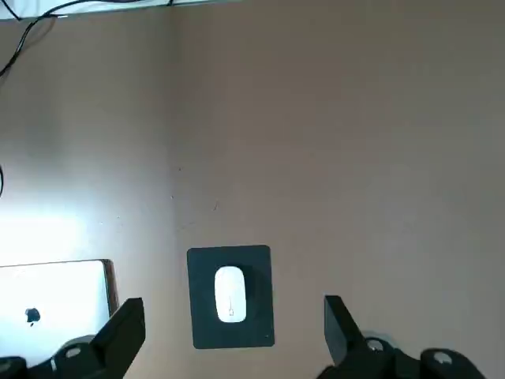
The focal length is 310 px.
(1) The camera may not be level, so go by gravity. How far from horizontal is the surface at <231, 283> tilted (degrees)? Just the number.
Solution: 2
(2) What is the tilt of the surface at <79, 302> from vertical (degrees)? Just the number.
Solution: 90
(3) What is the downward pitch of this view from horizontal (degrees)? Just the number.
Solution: 85
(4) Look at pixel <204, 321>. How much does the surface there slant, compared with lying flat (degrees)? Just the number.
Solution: 0
